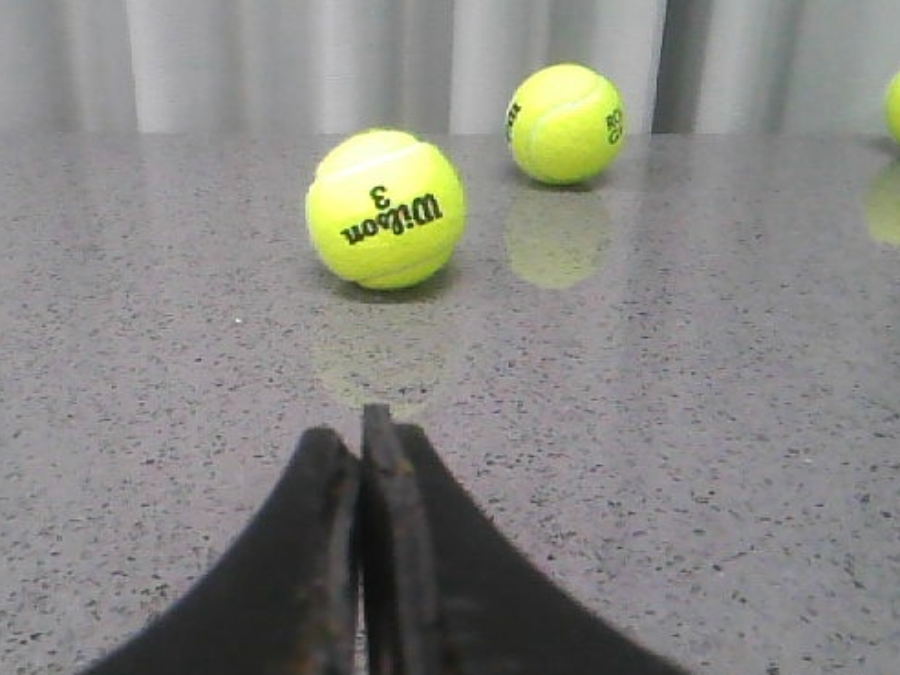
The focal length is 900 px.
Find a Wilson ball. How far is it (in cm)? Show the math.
Pixel: (385, 198)
Opposite edges: (306, 209), (465, 209)
Size in pixels = 465 - 306 = 159 px
True size ≈ 6.6 cm
Depth = focal length × true size / size in pixels = 900 × 6.6 / 159 = 37.4 cm
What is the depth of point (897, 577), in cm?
22.5
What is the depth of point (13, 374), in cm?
32.2
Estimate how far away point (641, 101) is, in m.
0.627
